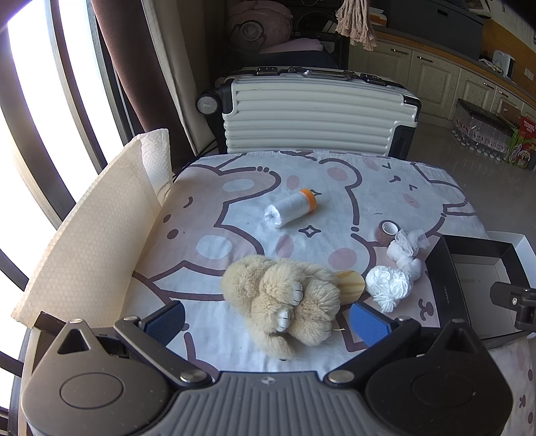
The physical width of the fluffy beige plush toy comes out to 11.9 cm.
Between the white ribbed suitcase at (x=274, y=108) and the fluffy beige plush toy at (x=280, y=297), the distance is 42.8 cm.
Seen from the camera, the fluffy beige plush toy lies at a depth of 27.2 cm.
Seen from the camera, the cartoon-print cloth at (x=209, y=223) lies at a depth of 45.0 cm.
